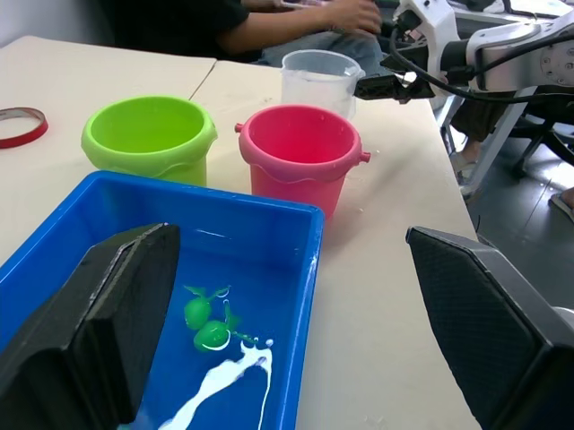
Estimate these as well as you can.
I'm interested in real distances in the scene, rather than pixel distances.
As the crow flies, point (162, 282) to point (308, 248) is seven inches.
A straight line from point (428, 93) to point (256, 12) would be twenty-five inches long.
The estimated depth of point (287, 387) from the camera is seven inches.
The camera sees point (432, 51) at a depth of fourteen inches.
The direct distance between point (287, 387) and point (432, 51) works out to fourteen inches.
